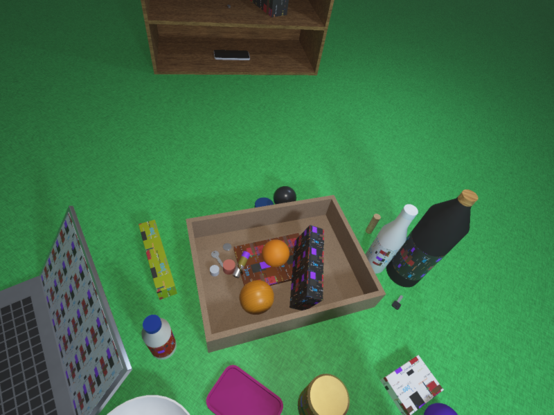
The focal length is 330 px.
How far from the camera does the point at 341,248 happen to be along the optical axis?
88.4 cm

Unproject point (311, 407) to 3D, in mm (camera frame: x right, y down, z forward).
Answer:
(58, 336, 550)

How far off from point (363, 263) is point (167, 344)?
18.25 inches

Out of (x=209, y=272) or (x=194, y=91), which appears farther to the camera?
(x=194, y=91)

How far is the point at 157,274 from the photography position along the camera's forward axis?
0.734 meters

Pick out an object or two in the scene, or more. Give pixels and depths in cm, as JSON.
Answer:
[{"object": "cylinder", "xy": [372, 223], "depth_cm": 89.5}, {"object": "can", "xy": [324, 397], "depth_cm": 56.0}, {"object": "box", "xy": [411, 386], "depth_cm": 66.2}, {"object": "bottle", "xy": [390, 239], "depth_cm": 74.2}]

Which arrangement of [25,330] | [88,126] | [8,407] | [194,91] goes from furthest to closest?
[194,91] → [88,126] → [25,330] → [8,407]

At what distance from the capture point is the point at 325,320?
2.478 feet

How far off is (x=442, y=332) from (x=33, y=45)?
5.792ft

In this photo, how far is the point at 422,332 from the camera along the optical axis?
767mm

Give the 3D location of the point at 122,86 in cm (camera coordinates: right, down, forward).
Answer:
(-57.9, -45.7, 123.1)

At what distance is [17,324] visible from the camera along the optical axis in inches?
26.14

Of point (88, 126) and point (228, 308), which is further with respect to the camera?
point (88, 126)

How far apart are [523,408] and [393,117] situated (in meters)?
1.006

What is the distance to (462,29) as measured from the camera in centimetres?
200.1

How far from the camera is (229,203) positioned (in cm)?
93.9

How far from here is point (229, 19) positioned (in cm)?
123.0

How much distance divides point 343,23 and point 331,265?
157.3 cm
